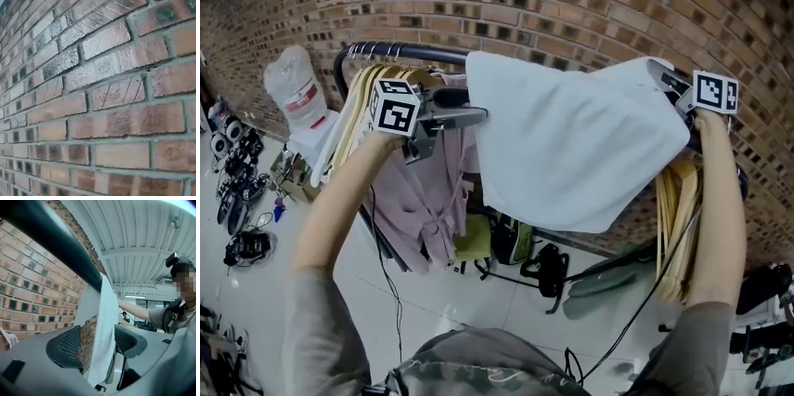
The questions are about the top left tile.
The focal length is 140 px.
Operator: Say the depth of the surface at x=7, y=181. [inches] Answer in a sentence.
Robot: Measured from the camera, the surface at x=7, y=181 is 18.6 in away.
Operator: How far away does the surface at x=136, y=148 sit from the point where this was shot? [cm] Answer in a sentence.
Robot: From the lens, the surface at x=136, y=148 is about 27.5 cm away.
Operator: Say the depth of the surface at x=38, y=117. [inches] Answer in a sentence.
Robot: The camera sees the surface at x=38, y=117 at a depth of 16.6 in.
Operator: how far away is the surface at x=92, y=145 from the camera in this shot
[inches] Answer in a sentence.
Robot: The surface at x=92, y=145 has a depth from the camera of 12.5 in.
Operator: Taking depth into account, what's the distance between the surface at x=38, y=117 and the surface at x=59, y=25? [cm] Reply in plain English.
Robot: Straight-line distance, the surface at x=38, y=117 to the surface at x=59, y=25: 28.6 cm.
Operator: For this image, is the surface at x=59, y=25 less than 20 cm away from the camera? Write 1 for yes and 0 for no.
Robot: 0
